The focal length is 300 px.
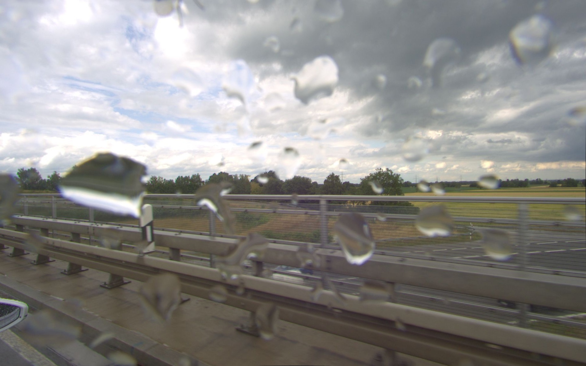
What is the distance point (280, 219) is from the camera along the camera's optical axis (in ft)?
261

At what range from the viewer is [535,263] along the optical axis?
3321cm

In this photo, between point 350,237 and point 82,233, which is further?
point 350,237

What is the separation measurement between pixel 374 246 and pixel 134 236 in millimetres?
42872

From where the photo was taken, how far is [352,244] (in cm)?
4641

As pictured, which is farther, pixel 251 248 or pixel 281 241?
pixel 281 241

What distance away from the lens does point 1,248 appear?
7077 millimetres

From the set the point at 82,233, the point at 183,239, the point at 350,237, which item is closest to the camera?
the point at 82,233

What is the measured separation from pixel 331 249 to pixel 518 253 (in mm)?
23200

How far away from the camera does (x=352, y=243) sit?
4704 centimetres

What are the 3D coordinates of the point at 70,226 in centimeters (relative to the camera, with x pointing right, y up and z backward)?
(-376, -61, -505)

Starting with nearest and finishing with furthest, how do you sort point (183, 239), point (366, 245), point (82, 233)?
point (82, 233) < point (366, 245) < point (183, 239)

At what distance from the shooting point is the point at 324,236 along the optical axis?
45.5m

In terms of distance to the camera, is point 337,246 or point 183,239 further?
point 183,239

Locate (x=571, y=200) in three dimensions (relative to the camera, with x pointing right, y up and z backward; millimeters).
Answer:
(2279, -96, -2458)

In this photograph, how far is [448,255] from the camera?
37.1 m

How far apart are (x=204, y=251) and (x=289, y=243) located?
40.6 ft

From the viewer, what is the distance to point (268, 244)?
44.0 m

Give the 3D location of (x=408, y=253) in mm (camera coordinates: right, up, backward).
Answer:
(14781, -7988, -38462)

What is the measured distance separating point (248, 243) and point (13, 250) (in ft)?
135

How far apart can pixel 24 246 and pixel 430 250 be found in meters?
42.2

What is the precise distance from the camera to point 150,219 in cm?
361

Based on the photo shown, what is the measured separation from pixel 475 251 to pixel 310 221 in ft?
140
